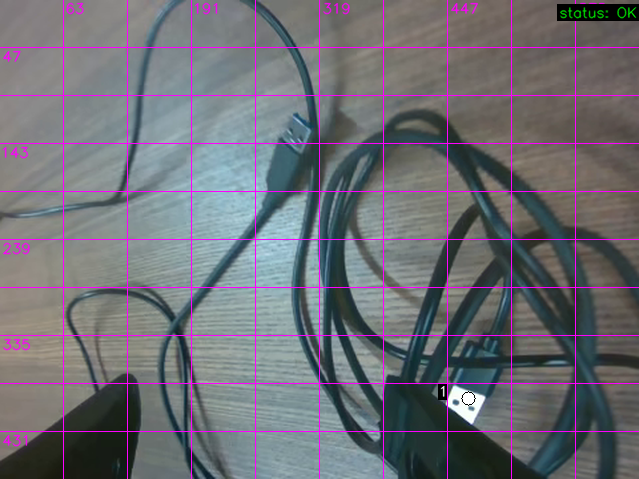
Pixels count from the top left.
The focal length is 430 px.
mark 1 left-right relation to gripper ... right
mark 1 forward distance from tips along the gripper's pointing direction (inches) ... 1.9
